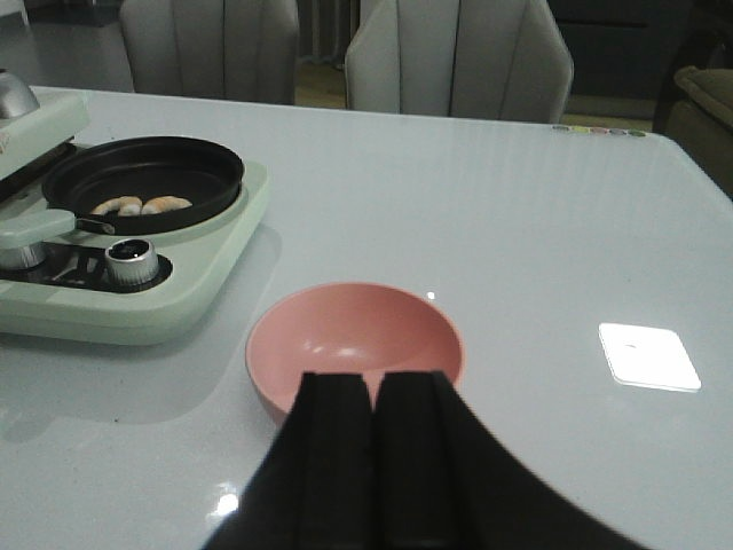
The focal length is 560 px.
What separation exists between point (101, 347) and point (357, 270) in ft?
0.74

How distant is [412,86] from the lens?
1.30 m

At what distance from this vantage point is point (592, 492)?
339 mm

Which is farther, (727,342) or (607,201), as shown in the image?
(607,201)

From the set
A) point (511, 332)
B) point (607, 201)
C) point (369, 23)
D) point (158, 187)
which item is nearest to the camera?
point (511, 332)

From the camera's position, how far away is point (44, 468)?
1.102ft

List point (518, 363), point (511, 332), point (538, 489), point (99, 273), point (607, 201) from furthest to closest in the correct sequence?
point (607, 201) → point (511, 332) → point (518, 363) → point (99, 273) → point (538, 489)

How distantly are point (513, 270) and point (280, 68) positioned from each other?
111.3 centimetres

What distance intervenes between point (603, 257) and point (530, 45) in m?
0.79

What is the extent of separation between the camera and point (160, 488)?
329mm

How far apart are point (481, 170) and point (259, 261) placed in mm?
359

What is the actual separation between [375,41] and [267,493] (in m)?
1.26

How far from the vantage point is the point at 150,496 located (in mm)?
324

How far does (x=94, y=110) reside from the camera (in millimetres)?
876

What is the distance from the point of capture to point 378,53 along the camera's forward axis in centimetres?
124.3

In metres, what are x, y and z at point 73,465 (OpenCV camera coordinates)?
(-0.172, 0.121, 0.339)

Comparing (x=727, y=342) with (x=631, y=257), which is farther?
(x=631, y=257)

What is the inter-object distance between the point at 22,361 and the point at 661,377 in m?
0.47

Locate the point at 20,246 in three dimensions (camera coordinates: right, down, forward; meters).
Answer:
(-0.222, -0.010, 0.368)

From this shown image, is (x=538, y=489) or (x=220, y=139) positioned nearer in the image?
(x=538, y=489)

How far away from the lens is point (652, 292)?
525 mm

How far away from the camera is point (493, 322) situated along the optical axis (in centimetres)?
47.5

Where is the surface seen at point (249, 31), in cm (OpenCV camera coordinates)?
(-30.4, -61.5, 151.7)
